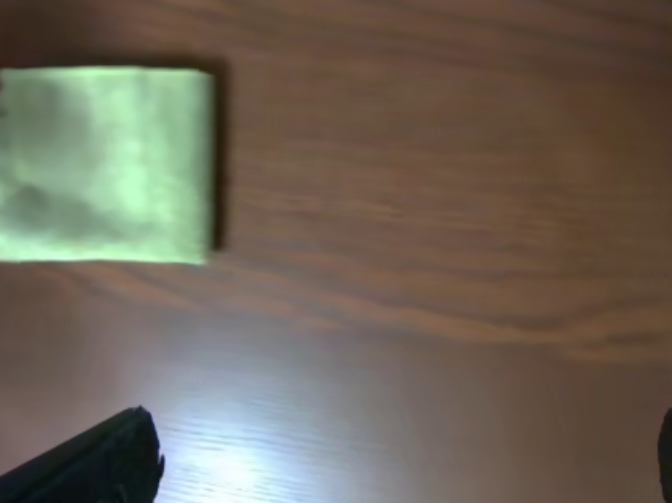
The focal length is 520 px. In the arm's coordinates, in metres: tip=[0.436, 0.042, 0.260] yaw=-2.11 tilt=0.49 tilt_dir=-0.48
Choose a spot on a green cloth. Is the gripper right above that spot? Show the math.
Green cloth: at (93, 142)
Where the gripper would land: (410, 329)
Offset right in the picture: about -0.229 m
Offset up in the picture: about 0.131 m
Picture right, in the arm's axes = (cos(yaw), sin(yaw)) = (cos(-2.11), sin(-2.11)) = (-0.513, -0.858)
Picture up, in the arm's axes = (-sin(yaw), cos(yaw)) = (0.858, -0.513)
Move = offset right * picture right + offset up * picture up = -0.229 * (-0.513, -0.858) + 0.131 * (0.858, -0.513) = (0.230, 0.129) m
Goal = tip + move = (0.436, 0.042) + (0.230, 0.129) = (0.666, 0.171) m
Distance to move = sqrt(0.230^2 + 0.129^2) = 0.264 m
Lined up (within 0.02 m)? 0.264 >= 0.02, so no
